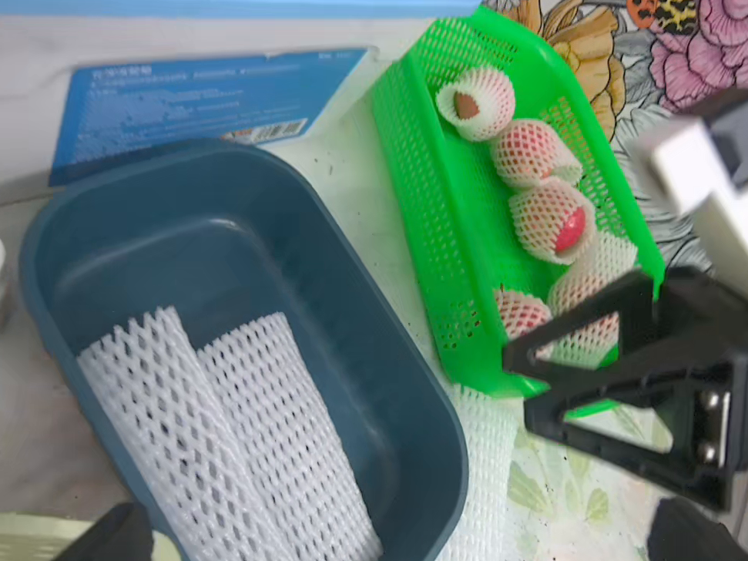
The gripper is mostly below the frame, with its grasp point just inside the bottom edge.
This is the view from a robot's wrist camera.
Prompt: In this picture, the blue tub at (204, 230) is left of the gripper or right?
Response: Pretty sure it's left.

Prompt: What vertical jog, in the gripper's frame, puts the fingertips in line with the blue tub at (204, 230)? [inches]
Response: The TCP, moving up or down in gripper coordinates to center on the blue tub at (204, 230), needs to go 2.4 inches down.

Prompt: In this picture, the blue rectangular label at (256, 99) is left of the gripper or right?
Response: Pretty sure it's left.

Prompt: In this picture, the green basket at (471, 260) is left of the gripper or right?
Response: Pretty sure it's right.

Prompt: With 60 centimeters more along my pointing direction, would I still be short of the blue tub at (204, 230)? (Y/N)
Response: N

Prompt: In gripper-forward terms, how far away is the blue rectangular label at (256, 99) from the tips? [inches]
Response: It's 10.3 inches.

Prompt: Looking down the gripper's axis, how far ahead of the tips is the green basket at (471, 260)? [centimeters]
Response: Approximately 25.4 centimeters.

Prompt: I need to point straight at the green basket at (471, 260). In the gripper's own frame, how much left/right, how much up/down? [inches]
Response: It's 1.8 inches to the right and 3.4 inches down.

